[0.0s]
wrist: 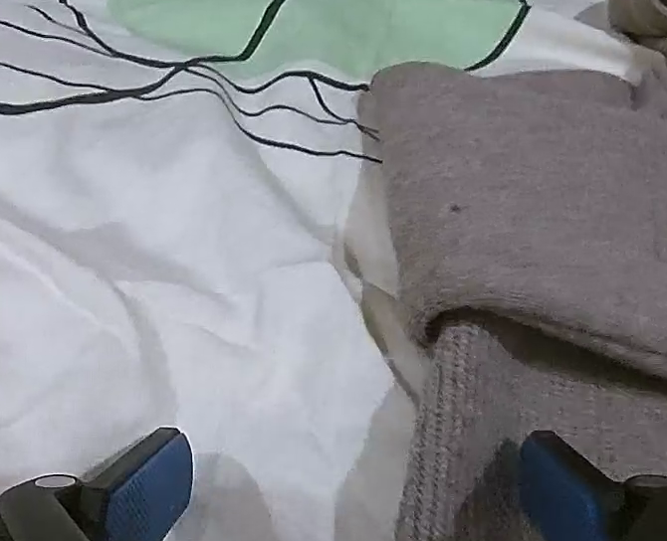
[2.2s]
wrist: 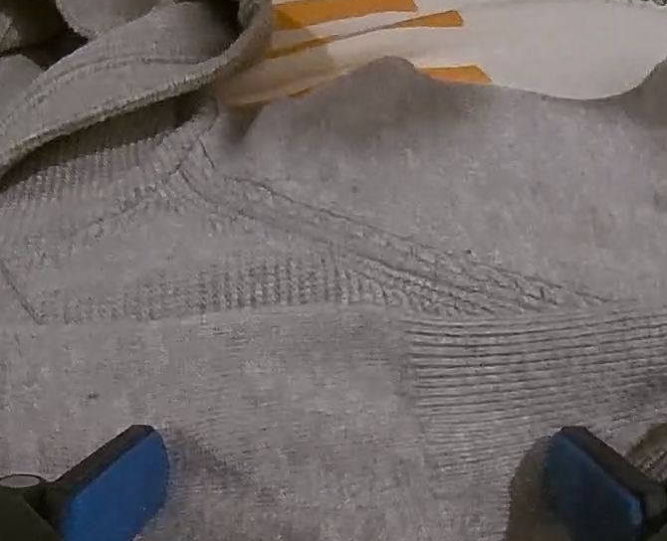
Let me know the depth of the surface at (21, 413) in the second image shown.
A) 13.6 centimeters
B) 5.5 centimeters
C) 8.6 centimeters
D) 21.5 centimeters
A
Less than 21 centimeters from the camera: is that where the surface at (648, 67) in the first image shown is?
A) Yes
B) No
B
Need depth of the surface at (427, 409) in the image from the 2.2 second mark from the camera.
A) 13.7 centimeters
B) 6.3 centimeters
A
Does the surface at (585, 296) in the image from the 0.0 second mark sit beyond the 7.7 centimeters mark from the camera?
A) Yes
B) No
A
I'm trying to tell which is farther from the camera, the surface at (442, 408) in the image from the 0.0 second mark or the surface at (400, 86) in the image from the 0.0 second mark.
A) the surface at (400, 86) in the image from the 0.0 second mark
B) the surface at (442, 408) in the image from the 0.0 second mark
A
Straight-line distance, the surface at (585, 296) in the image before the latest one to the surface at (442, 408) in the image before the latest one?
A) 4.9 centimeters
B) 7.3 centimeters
A
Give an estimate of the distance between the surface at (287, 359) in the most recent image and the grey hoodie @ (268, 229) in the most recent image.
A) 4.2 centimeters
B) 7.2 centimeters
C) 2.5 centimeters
A
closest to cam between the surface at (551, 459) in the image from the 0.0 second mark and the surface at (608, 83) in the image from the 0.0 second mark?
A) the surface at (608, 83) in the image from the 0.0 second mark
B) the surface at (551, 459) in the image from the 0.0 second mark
B
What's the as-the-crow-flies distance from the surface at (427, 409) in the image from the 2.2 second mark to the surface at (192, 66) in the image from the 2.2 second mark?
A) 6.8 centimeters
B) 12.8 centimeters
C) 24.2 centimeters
B
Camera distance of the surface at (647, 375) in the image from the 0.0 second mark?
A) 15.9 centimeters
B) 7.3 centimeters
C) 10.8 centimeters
A
